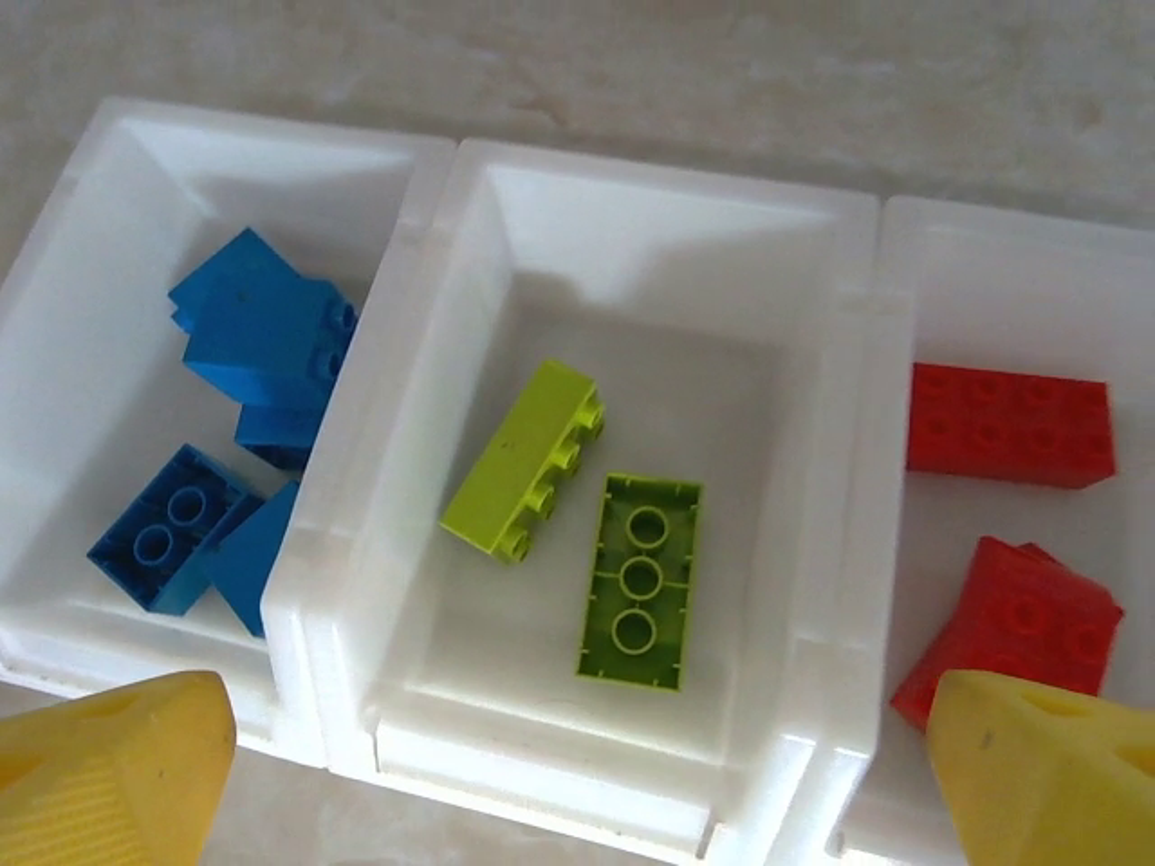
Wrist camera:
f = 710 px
### Actual length of the lime green lego near (508, 491), please. (in cm)
About 6.4cm

### So how far away from us is the lime green lego near (508, 491) in this picture (cm)?
About 21.7cm

